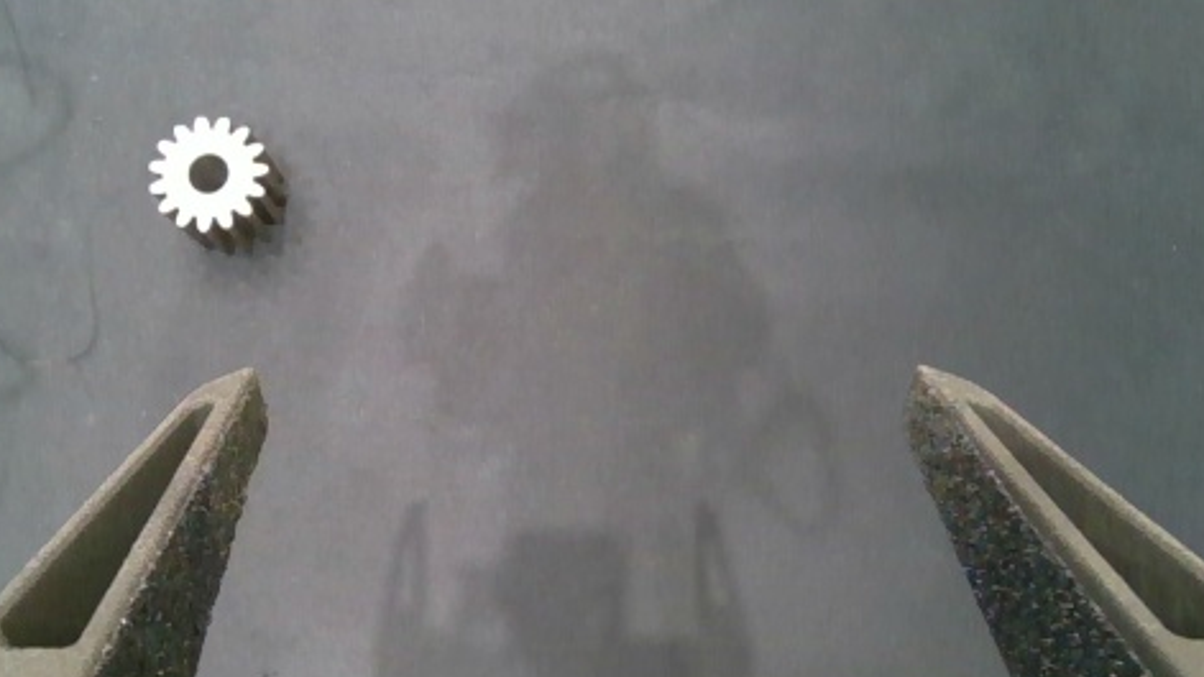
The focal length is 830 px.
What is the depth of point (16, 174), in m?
0.318
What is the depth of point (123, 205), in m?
0.316
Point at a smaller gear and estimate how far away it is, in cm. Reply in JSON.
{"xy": [221, 185], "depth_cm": 30.0}
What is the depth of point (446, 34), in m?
0.322
